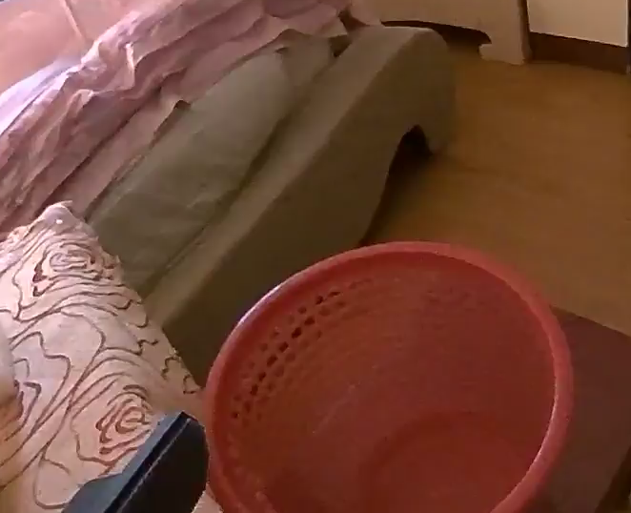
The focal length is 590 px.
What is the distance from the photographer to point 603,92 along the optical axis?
1.284 m

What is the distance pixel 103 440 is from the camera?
0.910 ft

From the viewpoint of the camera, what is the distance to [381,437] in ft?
1.514

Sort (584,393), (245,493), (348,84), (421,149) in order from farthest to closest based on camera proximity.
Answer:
(421,149), (348,84), (584,393), (245,493)

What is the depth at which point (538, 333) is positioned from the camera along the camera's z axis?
0.300 m

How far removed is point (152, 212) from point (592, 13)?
113.6 cm

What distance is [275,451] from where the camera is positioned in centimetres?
37.6

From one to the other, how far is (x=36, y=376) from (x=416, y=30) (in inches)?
40.33

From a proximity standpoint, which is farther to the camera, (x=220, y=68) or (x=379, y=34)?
(x=379, y=34)

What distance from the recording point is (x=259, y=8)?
97.7cm

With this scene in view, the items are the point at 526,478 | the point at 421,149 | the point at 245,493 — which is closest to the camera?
the point at 526,478

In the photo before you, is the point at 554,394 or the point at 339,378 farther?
the point at 339,378

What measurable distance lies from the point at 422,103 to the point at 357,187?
25.0cm

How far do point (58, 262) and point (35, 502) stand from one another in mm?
189

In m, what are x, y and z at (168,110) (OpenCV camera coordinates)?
(-0.236, -0.223, 0.878)

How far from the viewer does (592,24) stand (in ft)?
4.198

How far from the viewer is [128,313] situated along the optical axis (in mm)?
399

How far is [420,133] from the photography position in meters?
1.232

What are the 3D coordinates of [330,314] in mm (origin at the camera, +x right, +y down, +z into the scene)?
(9, 38, 385)

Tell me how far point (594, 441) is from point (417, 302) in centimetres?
20.1

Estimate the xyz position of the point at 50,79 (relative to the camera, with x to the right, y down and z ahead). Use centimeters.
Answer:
(-42.2, -26.5, 81.9)

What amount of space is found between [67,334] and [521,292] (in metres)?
0.275

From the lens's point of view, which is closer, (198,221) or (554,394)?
(554,394)
